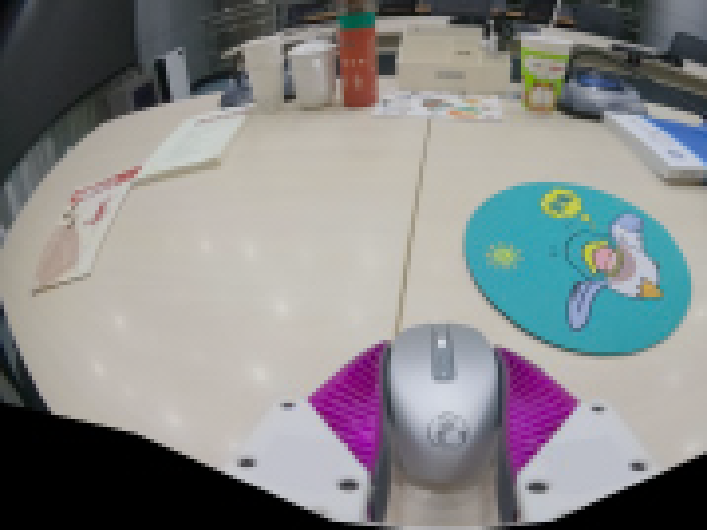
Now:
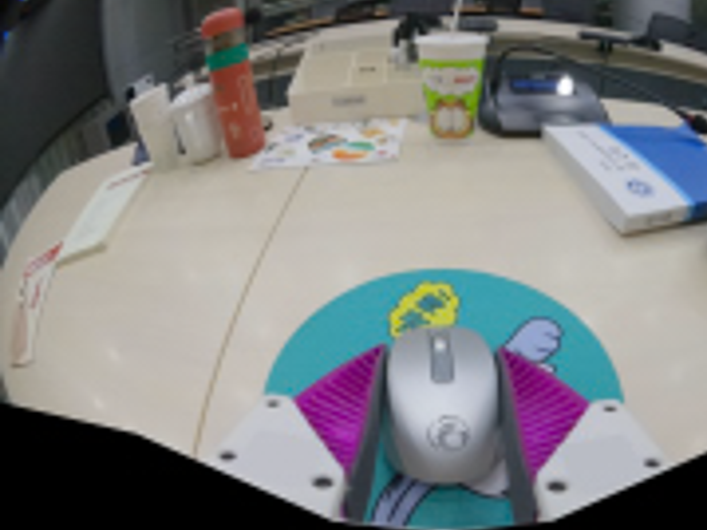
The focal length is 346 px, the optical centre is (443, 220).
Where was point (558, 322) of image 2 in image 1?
[640, 216]
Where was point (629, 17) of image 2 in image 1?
[654, 33]
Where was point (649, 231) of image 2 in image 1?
[682, 182]
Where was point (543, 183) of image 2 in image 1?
[610, 147]
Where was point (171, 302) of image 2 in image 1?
[338, 196]
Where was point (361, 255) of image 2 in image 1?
[504, 172]
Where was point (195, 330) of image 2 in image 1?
[376, 212]
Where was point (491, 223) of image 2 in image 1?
[584, 164]
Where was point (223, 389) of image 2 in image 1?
[422, 247]
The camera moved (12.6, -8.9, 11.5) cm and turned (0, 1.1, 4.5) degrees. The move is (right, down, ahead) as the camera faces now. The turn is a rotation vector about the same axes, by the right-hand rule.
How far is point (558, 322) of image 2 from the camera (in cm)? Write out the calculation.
In image 1: (640, 216)
Lens distortion: too large to triangulate
Depth by eye ~ 21.8 cm
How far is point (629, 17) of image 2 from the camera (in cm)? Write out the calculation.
In image 1: (654, 33)
Lens distortion: too large to triangulate
Depth by eye ~ 298.5 cm
